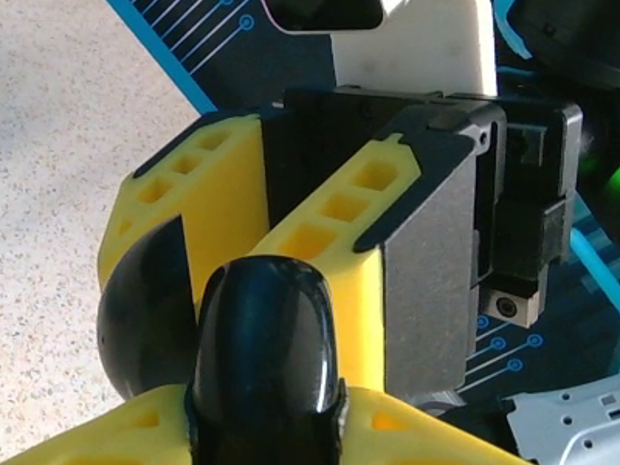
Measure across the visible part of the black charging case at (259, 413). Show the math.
Real size ~ 2.0 cm
Edge pixels: (188, 413), (343, 413)
Size in pixels = 343 - 188 = 155 px
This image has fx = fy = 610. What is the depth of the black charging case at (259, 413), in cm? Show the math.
Depth = focal length * real size / size in pixels = 610 * 2.0 / 155 = 7.9 cm
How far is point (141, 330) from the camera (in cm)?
11.2
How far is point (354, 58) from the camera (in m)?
0.184
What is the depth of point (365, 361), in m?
0.114
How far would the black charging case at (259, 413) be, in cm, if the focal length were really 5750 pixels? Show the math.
Depth = focal length * real size / size in pixels = 5750 * 2.0 / 155 = 74.2 cm
